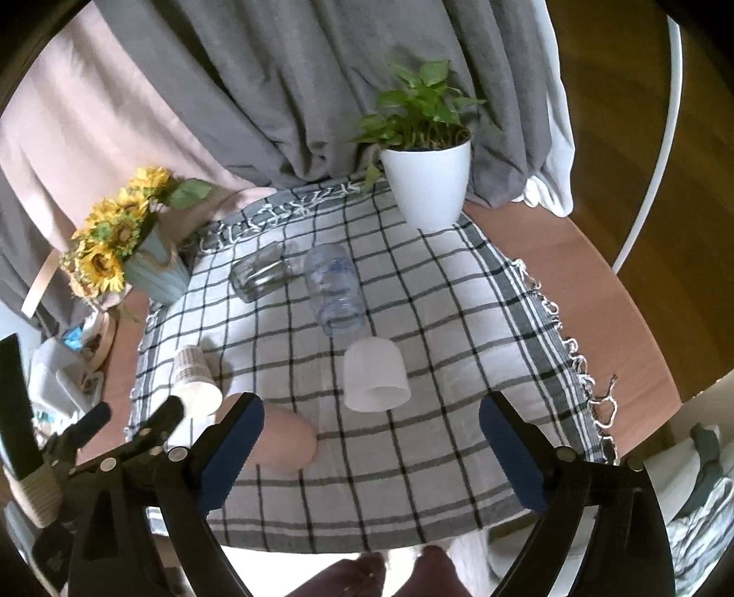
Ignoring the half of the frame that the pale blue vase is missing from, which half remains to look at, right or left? Left.
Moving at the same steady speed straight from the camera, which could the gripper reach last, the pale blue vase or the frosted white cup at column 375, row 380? The pale blue vase.
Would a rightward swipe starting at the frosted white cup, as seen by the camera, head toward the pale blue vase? No.
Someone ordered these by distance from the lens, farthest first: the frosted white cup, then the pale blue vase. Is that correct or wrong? Wrong.
